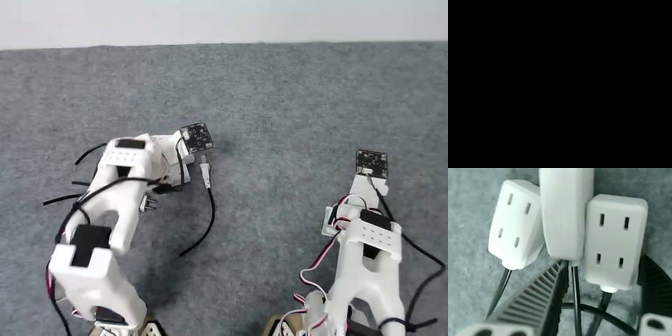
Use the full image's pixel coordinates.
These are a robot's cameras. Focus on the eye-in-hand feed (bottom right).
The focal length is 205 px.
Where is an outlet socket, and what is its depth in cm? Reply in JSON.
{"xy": [615, 232], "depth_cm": 11.7}
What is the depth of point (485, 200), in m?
0.16
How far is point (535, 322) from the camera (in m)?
0.08
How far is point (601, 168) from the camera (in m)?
0.14
